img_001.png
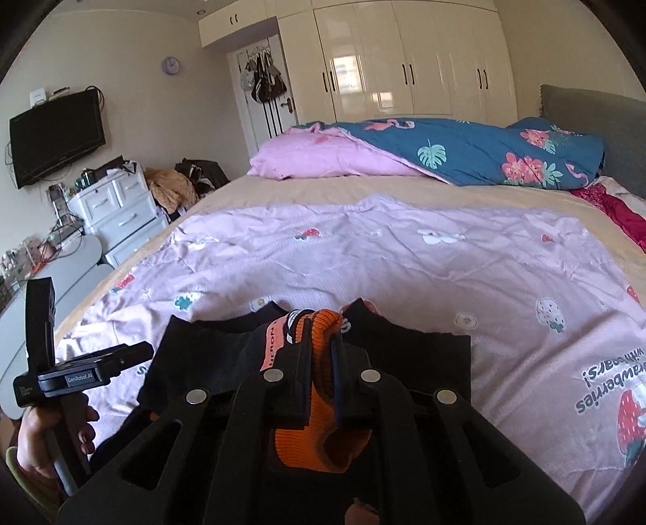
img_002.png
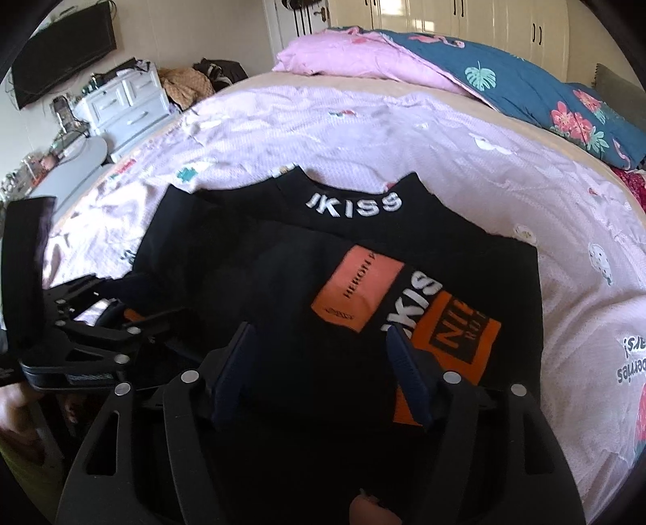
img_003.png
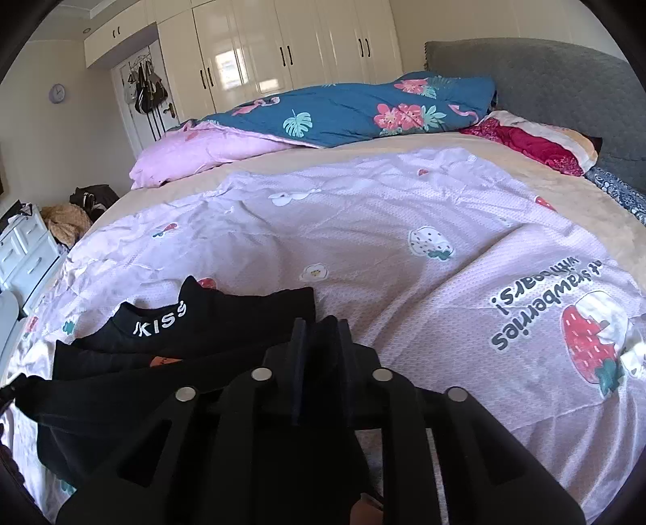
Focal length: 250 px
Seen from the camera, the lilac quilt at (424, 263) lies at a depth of 261 millimetres.
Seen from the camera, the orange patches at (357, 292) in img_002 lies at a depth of 171 millimetres.
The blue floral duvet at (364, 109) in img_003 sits 744 millimetres from the camera.
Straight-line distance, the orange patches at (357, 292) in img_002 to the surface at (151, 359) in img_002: 170 millimetres.
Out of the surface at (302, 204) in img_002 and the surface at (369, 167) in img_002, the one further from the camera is the surface at (369, 167) in img_002.
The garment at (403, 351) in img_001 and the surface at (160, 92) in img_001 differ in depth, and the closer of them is the garment at (403, 351) in img_001.
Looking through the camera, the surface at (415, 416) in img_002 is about 72 millimetres away.
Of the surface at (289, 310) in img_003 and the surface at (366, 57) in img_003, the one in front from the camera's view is the surface at (289, 310) in img_003.
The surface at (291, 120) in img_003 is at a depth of 797 millimetres.
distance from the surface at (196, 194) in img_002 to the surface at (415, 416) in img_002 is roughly 305 millimetres
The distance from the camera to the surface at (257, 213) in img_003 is 426 millimetres.
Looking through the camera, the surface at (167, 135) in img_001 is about 1797 millimetres away.
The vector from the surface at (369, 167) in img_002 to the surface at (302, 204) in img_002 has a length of 103 millimetres.
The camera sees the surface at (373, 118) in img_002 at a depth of 390 millimetres.
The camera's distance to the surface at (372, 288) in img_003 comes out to 247 millimetres.
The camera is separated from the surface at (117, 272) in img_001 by 604 millimetres.
